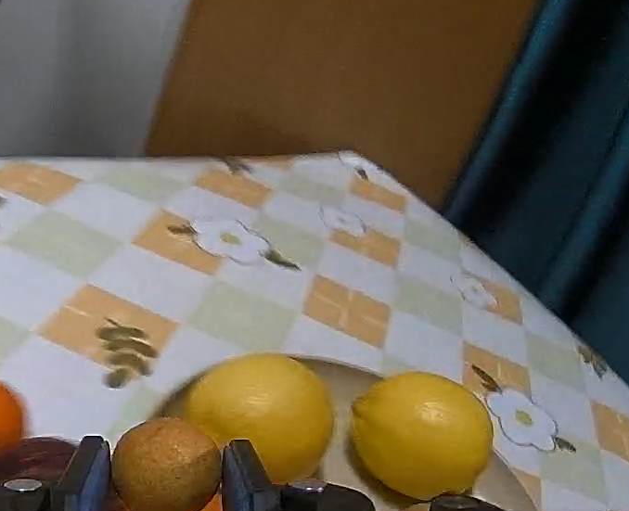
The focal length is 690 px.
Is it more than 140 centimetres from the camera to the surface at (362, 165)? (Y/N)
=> N
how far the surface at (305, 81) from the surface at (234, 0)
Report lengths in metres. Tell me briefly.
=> The distance separating the surface at (305, 81) and the surface at (234, 0) is roughly 0.105 metres.
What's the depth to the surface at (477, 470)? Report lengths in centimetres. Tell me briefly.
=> The surface at (477, 470) sits 29.4 centimetres from the camera.
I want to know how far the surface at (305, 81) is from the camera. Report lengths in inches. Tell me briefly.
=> Looking through the camera, the surface at (305, 81) is about 25.8 inches away.
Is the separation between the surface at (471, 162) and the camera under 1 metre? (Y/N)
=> Y
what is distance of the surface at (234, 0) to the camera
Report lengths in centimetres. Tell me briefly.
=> The distance between the lens and the surface at (234, 0) is 60.1 centimetres.
